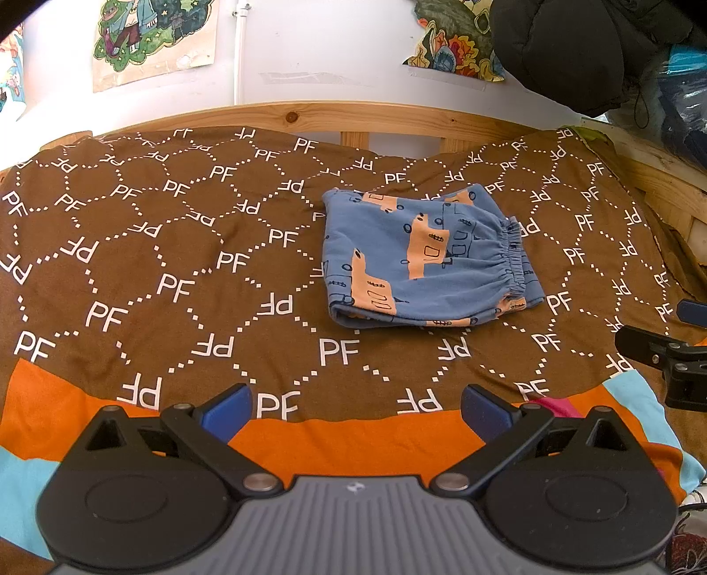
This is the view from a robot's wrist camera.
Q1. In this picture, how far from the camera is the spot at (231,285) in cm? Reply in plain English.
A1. Its depth is about 30.0 centimetres.

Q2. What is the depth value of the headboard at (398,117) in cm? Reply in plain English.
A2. That's 50.1 centimetres.

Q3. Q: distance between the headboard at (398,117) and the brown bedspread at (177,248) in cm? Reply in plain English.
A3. Approximately 42.6 centimetres.

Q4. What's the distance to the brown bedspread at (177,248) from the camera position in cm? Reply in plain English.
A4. Roughly 28.6 centimetres.

